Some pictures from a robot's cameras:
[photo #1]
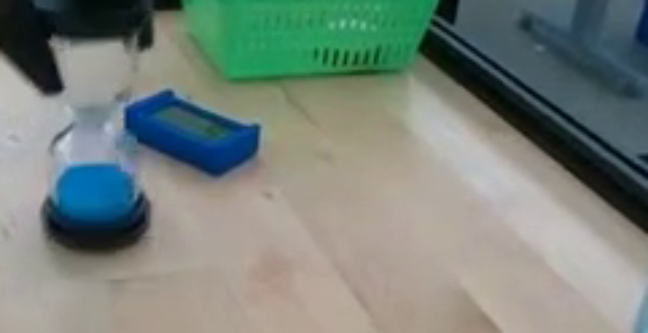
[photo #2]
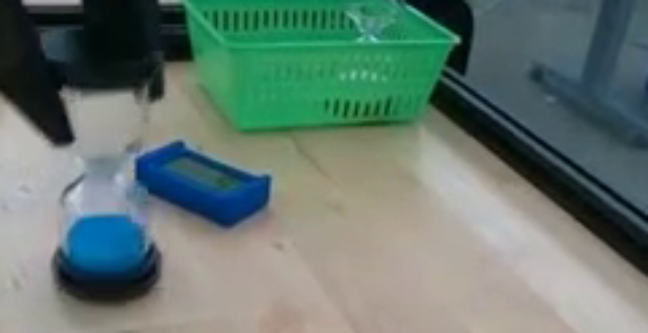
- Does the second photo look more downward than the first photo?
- no
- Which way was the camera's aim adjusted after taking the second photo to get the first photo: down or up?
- down
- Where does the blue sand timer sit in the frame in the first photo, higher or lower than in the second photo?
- higher
